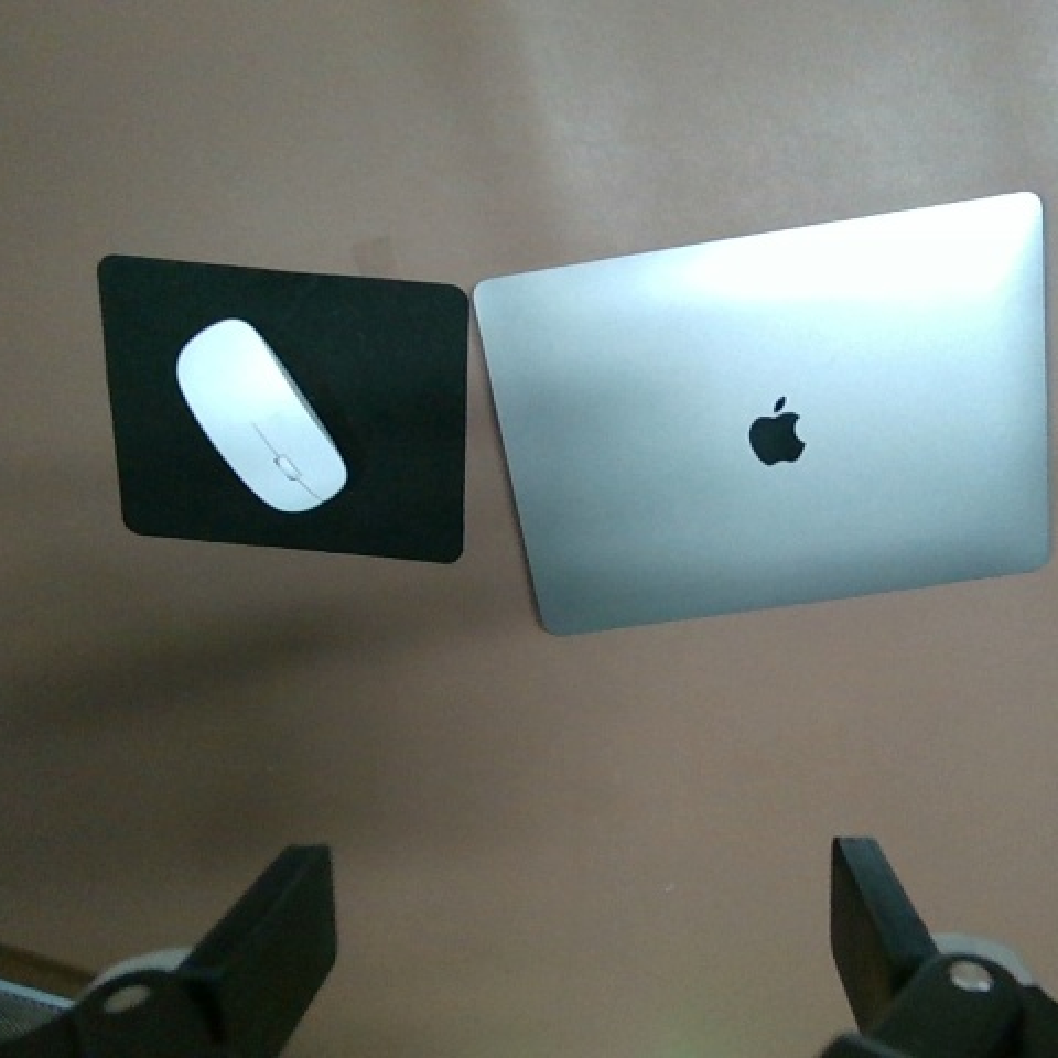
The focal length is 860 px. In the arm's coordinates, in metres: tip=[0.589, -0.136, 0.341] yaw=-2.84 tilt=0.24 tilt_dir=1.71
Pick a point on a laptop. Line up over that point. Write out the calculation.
Laptop: at (794, 417)
Going straight down, the gripper lands at: (644, 458)
Error right in the image ≈ 0.083 m
Error up in the image ≈ 0.022 m
Image right, in the arm's axes = (cos(yaw), sin(yaw)) = (cos(-2.84), sin(-2.84)) = (-0.955, -0.297)
Image up, in the arm's axes = (-sin(yaw), cos(yaw)) = (0.297, -0.955)
Move = error right × image right + error up × image up = 0.083 × (-0.955, -0.297) + 0.022 × (0.297, -0.955) = (-0.073, -0.046) m
New position = tip + move = (0.589, -0.136) + (-0.073, -0.046) = (0.516, -0.182) m
Distance to move = √((-0.073)² + (-0.046)²) = 0.086 m
Already lined up (within 0.02 m)? 0.086 ≥ 0.02, so no
